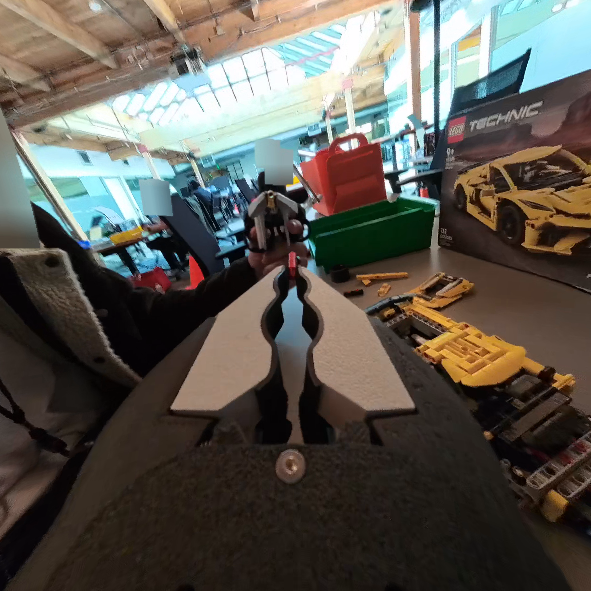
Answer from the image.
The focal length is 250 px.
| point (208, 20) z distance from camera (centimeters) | 369.6 |
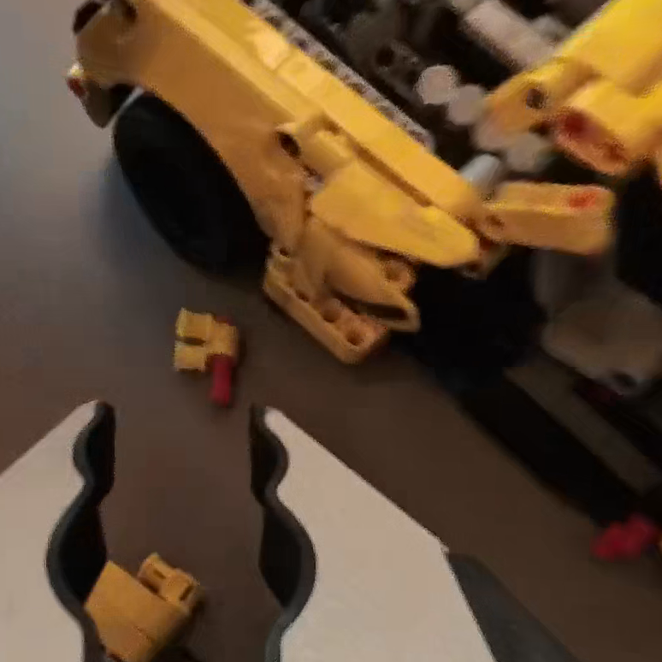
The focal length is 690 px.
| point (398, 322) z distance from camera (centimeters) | 14.8 |
